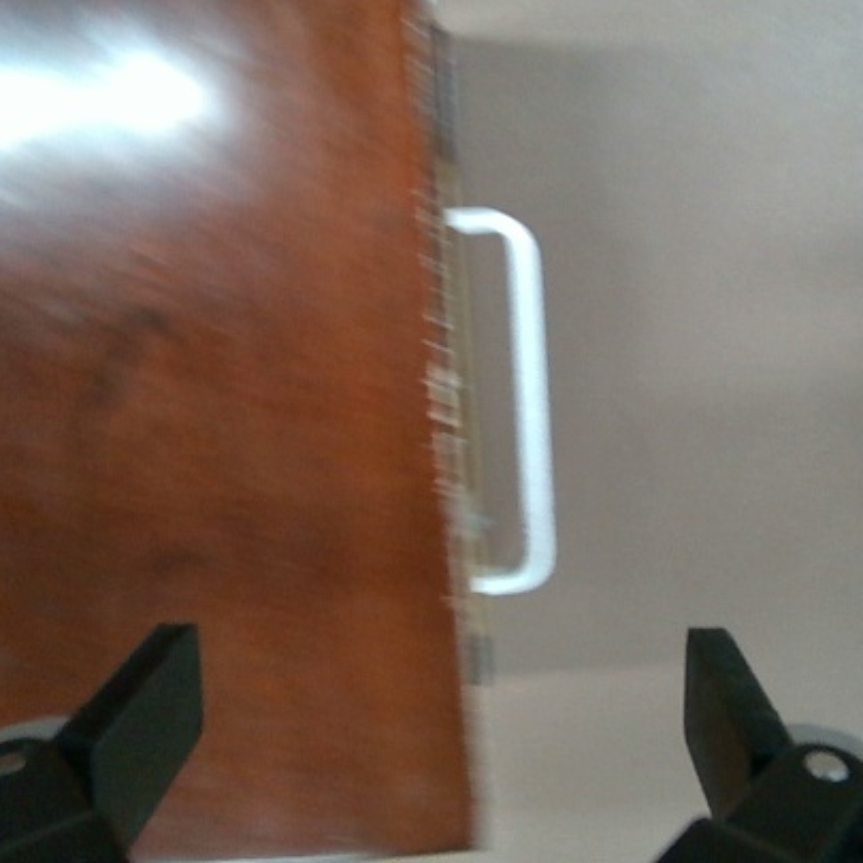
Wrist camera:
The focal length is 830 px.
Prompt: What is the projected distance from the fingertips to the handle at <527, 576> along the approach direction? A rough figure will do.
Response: 36 centimetres more.

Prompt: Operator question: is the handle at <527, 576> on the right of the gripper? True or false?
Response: true

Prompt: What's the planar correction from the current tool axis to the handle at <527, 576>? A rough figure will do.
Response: Move the gripper 3 centimetres right and 11 centimetres down.

